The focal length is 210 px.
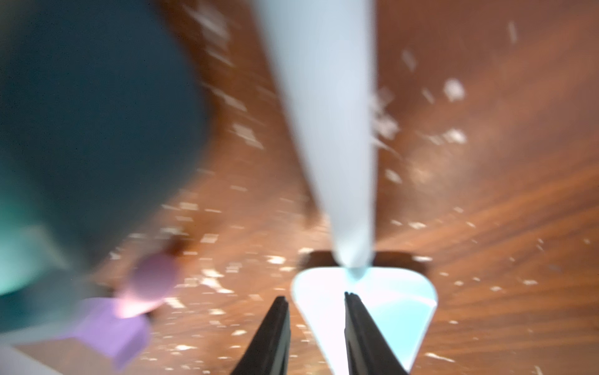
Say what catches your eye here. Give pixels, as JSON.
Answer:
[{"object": "light turquoise plastic toy shovel", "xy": [327, 130]}]

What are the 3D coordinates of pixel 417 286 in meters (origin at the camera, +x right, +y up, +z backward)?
(0.063, -0.051, -0.116)

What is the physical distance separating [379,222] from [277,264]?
0.07 metres

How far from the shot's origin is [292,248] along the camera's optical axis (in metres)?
0.12

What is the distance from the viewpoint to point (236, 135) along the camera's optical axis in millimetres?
98

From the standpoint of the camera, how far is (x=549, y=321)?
0.353 feet

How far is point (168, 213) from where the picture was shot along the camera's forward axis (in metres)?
0.13

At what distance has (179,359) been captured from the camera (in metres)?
0.23

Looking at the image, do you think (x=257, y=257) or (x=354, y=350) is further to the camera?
(x=257, y=257)

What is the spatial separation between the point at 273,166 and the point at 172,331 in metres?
0.20

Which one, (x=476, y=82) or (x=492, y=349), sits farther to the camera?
(x=492, y=349)

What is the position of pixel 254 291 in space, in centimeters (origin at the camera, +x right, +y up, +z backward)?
(-3.3, -6.7, -14.7)

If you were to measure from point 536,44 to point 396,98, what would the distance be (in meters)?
0.04

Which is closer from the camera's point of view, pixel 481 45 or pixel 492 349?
pixel 481 45

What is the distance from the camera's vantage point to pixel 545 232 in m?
0.09

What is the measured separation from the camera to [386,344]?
2.54 inches

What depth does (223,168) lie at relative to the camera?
0.11 metres

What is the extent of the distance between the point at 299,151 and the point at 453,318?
0.415 ft
